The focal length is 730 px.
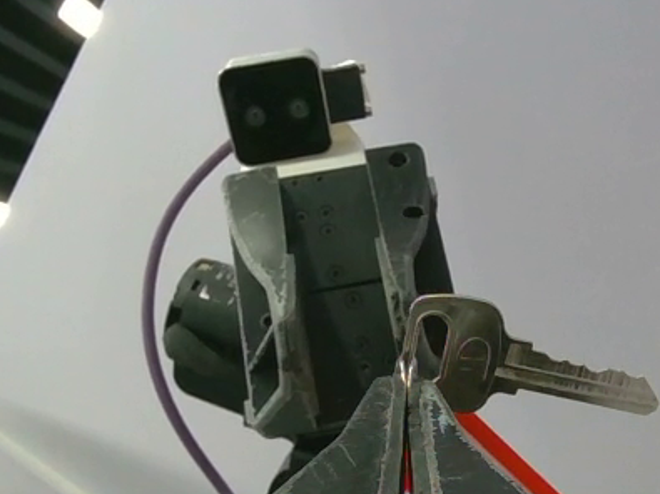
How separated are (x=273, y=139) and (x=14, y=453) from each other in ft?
2.496

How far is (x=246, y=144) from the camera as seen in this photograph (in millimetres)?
314

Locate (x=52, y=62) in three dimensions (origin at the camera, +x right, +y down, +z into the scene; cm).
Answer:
(-116.4, -77.6, 331.1)

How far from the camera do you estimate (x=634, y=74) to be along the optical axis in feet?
2.339

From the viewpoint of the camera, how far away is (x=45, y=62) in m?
3.294

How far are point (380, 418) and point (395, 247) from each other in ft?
0.453

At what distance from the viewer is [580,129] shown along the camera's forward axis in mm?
724

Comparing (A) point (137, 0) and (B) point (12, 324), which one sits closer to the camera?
(A) point (137, 0)

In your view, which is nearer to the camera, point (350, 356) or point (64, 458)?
point (350, 356)

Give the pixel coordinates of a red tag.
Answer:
(520,474)

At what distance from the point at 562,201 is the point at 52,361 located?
24.19 inches

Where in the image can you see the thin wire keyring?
(406, 367)

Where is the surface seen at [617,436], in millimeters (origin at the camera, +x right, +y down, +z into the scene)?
(302, 199, 720)

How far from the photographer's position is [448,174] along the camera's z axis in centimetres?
75.2

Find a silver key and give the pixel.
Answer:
(528, 371)

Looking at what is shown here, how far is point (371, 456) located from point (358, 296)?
0.566ft

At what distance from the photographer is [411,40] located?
758 millimetres

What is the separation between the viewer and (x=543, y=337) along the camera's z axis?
733 millimetres

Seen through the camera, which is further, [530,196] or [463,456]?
[530,196]

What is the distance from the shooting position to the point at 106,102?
85.1 cm
